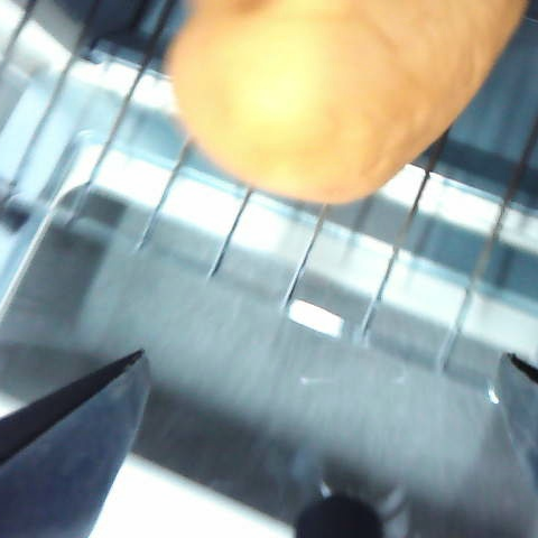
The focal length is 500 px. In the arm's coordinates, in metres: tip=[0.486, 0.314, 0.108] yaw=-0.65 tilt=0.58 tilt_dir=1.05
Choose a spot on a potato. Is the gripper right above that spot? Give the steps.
Potato: pixel (308, 98)
Going straight down, the gripper lands at: (345, 367)
Offset right in the image ≈ -0.003 m
Offset up in the image ≈ 0.057 m
Image right, in the arm's axes = (cos(yaw), sin(yaw)) = (cos(-0.65), sin(-0.65)) = (0.796, -0.605)
Image up, in the arm's axes = (-sin(yaw), cos(yaw)) = (0.605, 0.796)
Move = offset right × image right + offset up × image up = -0.003 × (0.796, -0.605) + 0.057 × (0.605, 0.796) = (0.032, 0.047) m
New position = tip + move = (0.486, 0.314) + (0.032, 0.047) = (0.518, 0.361) m
Distance to move = √(0.032² + 0.047²) = 0.057 m
Lined up (within 0.02 m)? 0.057 ≥ 0.02, so no
